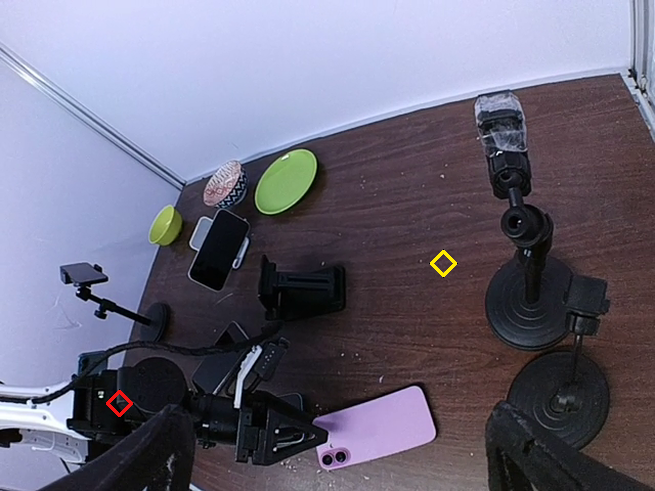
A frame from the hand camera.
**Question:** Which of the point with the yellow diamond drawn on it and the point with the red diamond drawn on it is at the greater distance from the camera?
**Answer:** point with the yellow diamond drawn on it

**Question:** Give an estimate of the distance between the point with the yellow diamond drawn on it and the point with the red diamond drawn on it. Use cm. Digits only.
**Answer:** 39.8

